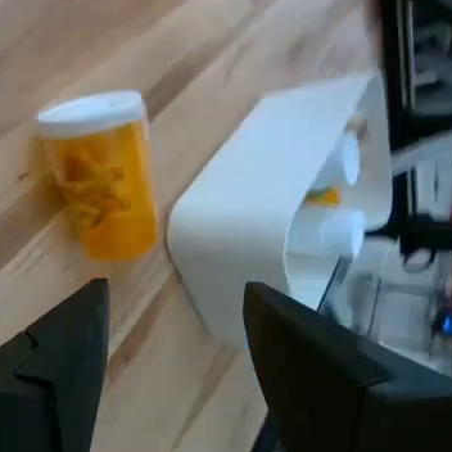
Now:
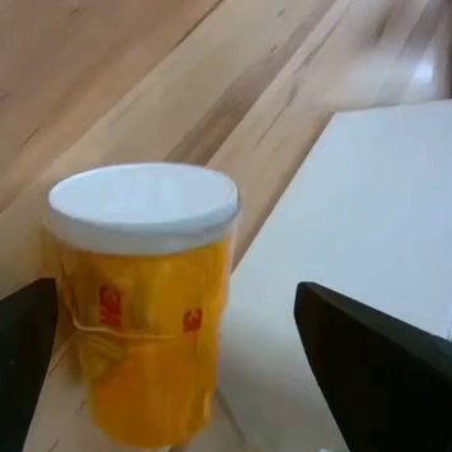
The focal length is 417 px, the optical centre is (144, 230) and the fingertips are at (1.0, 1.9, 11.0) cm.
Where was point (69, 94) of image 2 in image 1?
[73, 53]
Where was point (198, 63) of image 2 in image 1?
[154, 45]
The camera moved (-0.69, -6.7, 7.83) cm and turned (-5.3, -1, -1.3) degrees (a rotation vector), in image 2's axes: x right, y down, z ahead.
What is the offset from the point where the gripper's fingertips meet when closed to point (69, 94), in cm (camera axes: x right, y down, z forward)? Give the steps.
Match in image 1: (73, 53)
Lens distortion: small
Without the rotation = (73, 53) rotated by (5.3, 1, 1.3) degrees = (82, 4)
Shift in y = 4 - 94 = -90 px
Pixels from centre = 4 - 230 = -226 px
Depth = (focal length × move down - pixels from centre × move ahead) / shift = (417 × (-6.7) - (-226) × 7.83) / (-90) = (-2793.9 - (-1769.58)) / (-90) = -1024.32 / (-90) = 11.4 cm
Right of the camera = (x - centre x) × depth / focal length = (69 - 144) × 11.4 / 417 = -2.1 cm
Down from the camera = (y - centre y) × depth / focal length = (94 - 230) × 11.4 / 417 = -3.7 cm
Offset = (right, down, depth) - fingertips = (-2.1, -3.7, 11.4) - (1.0, 1.9, 11.0) = (-3.1, -5.6, 0.4) cm
Between the fingers? no
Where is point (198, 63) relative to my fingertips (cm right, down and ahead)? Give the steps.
Match in image 1: (154, 45)
Lens distortion: small
Without the rotation = (154, 45) rotated by (5.3, 1, 1.3) degrees = (167, -3)
Shift in y = -3 - 63 = -66 px
Pixels from centre = -3 - 230 = -233 px
Depth = (focal length × move down - pixels from centre × move ahead) / shift = (417 × (-6.7) - (-233) × 7.83) / (-66) = (-2793.9 - (-1824.39)) / (-66) = -969.51 / (-66) = 14.7 cm
Right of the camera = (x - centre x) × depth / focal length = (198 - 144) × 14.7 / 417 = 1.9 cm
Down from the camera = (y - centre y) × depth / focal length = (63 - 230) × 14.7 / 417 = -5.9 cm
Offset = (right, down, depth) - fingertips = (1.9, -5.9, 14.7) - (1.0, 1.9, 11.0) = (0.9, -7.8, 3.7) cm
Between the fingers? no
